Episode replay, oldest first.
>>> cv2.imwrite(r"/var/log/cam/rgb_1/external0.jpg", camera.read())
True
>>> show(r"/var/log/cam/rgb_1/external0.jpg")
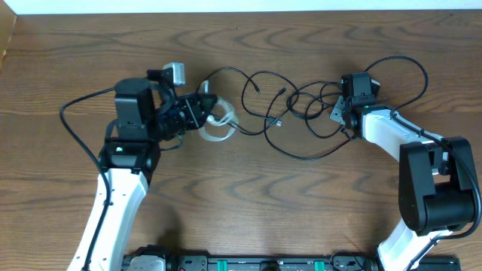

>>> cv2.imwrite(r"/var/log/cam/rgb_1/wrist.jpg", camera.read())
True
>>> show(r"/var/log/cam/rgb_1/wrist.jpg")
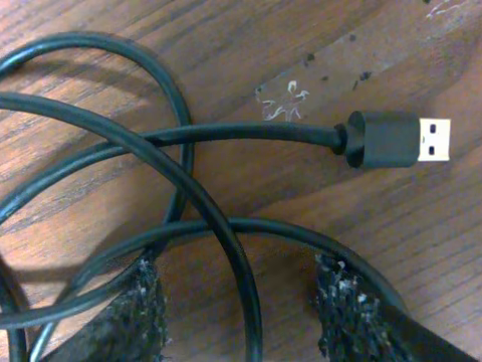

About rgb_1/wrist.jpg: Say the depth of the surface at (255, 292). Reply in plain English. The surface at (255, 292) sits about 0.097 meters away.
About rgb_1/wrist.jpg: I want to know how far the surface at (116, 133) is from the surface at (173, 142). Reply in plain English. Around 0.017 meters, point to point.
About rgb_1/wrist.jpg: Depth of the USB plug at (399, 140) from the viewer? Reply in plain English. I'd say 0.091 meters.
